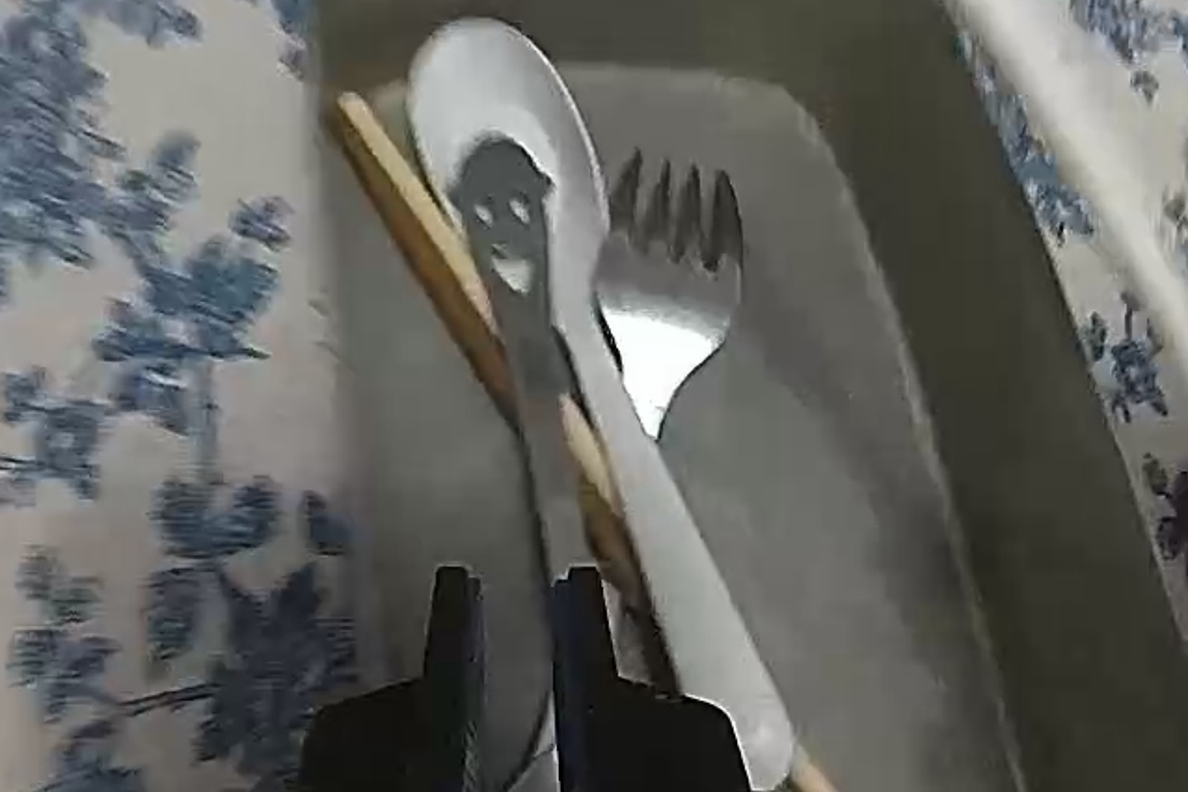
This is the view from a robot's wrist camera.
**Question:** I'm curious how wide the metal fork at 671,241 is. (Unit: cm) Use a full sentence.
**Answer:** The metal fork at 671,241 measures 2.7cm across.

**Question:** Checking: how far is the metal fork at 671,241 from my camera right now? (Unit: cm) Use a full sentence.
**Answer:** Relative to the camera, the metal fork at 671,241 sits at a depth of 21.9cm.

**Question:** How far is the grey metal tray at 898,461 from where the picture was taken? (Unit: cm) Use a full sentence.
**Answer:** The distance from the camera to the grey metal tray at 898,461 comes out to 22.0cm.

